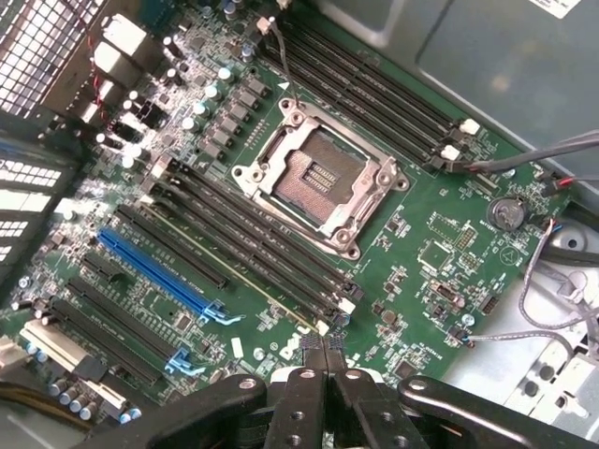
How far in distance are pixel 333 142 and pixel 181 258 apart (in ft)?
0.421

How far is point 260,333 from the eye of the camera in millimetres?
252

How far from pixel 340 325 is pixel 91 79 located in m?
0.232

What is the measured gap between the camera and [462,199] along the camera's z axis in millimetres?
244

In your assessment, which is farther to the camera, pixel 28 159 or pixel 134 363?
pixel 134 363

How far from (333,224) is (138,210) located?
0.136m

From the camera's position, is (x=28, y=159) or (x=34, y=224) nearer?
(x=28, y=159)

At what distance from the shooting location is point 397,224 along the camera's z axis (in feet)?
0.804

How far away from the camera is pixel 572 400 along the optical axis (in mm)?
164

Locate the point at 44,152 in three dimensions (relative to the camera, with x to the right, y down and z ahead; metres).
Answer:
(-0.161, -0.049, 0.230)

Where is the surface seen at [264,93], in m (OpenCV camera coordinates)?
(-0.023, -0.092, 0.249)

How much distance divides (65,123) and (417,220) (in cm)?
24.6

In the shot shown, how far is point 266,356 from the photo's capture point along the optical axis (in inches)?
9.93

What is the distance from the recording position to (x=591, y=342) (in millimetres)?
228

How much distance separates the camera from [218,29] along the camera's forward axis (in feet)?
0.832

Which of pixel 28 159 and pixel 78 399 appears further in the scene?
pixel 78 399

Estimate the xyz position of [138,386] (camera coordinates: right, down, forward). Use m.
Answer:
(-0.112, 0.111, 0.257)

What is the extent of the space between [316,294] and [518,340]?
0.149 metres

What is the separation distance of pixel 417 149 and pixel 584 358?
14.6cm

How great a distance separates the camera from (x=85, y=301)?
24.9 cm

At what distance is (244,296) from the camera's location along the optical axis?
253mm
